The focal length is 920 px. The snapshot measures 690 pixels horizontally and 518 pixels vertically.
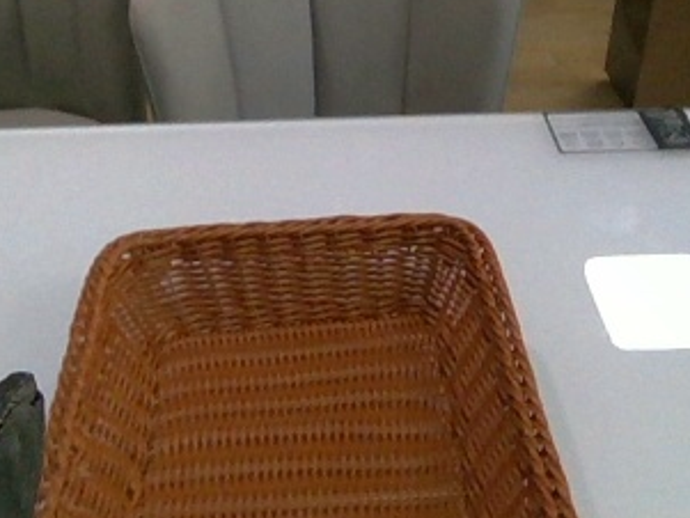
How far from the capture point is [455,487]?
482mm

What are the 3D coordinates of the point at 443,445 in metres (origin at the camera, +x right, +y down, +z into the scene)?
(0.053, 0.101, 0.503)

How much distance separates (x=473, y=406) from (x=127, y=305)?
0.212 metres

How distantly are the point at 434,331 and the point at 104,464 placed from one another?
0.707 ft

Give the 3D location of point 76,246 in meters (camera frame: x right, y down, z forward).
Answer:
(-0.196, -0.010, 0.669)

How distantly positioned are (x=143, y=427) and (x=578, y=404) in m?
0.249

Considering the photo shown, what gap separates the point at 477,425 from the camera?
0.490 m

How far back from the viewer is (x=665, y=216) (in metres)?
0.717

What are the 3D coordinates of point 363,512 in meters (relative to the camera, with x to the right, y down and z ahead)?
(0.009, 0.127, 0.470)

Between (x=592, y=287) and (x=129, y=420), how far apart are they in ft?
1.060

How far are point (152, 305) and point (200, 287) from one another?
31 mm

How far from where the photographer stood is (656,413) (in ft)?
1.758

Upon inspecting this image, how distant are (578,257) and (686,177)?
0.172 metres

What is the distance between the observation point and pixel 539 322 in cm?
59.8

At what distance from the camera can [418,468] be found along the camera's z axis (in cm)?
49.2

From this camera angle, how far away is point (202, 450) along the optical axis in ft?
1.639

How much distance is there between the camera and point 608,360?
570 mm

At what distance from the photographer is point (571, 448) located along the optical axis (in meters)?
0.512
